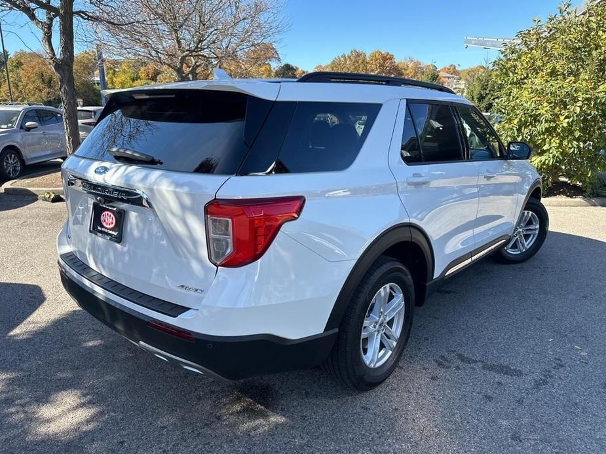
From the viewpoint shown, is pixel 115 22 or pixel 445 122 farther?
pixel 115 22

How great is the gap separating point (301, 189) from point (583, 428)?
2116 millimetres

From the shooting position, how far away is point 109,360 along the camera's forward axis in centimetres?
304

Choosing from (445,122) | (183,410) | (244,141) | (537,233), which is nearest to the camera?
(244,141)

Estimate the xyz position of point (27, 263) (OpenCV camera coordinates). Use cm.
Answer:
(-308, 41, 482)

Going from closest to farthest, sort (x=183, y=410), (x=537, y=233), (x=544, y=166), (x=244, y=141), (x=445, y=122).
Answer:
1. (x=244, y=141)
2. (x=183, y=410)
3. (x=445, y=122)
4. (x=537, y=233)
5. (x=544, y=166)

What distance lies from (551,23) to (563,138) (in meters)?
2.47

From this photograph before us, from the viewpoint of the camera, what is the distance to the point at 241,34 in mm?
16703

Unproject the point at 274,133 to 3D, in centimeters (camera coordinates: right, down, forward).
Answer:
(-14, -46, 210)

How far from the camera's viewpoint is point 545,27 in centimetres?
859

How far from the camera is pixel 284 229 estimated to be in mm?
1991

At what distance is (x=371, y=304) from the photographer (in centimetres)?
263

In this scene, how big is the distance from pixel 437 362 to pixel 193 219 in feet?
6.93

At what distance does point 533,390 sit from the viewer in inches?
110

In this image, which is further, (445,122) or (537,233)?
(537,233)

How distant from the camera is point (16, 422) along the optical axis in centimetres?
243

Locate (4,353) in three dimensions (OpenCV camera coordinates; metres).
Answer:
(-2.15, 0.91, 3.10)

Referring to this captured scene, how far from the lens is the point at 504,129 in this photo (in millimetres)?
8617

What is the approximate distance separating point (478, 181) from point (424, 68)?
255 feet

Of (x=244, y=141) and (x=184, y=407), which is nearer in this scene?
(x=244, y=141)

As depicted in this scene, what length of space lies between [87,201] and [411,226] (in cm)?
198

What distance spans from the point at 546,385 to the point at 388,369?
1048mm

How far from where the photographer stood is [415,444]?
2326mm
